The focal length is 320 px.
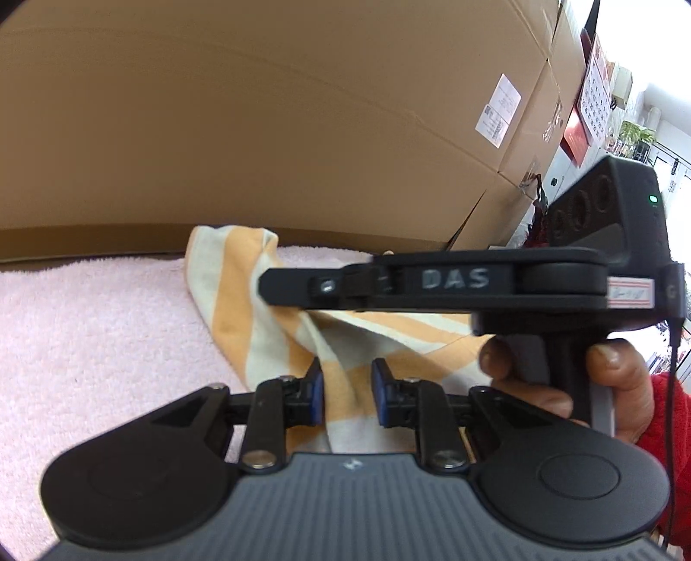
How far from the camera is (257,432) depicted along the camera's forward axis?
7.1cm

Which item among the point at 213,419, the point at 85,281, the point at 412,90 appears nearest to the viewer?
the point at 213,419

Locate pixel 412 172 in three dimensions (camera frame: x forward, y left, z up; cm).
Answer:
(33.8, -6.3, 12.7)

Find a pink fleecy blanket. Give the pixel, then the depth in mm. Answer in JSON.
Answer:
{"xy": [87, 345], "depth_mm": 122}

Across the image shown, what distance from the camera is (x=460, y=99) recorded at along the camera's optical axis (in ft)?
0.980

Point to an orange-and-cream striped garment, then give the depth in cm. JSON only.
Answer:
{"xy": [242, 302], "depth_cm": 17.6}

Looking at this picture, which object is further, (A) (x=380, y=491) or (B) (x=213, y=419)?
(B) (x=213, y=419)

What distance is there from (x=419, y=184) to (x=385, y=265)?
284 mm

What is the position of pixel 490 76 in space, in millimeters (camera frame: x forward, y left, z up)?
(298, -161, 251)

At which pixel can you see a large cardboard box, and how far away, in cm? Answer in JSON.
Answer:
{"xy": [302, 130], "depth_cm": 23.5}

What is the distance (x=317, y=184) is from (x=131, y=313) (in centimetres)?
19.3

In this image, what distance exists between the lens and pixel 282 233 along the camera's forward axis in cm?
29.8

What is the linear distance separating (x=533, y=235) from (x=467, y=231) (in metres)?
0.199

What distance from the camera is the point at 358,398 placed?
0.151 m

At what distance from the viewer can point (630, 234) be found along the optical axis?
0.097 m

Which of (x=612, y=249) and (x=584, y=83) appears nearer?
(x=612, y=249)

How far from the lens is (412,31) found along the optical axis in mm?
215

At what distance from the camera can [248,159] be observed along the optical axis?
0.743 ft

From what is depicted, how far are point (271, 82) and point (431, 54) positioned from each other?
0.527 ft

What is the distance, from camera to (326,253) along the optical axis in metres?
0.309
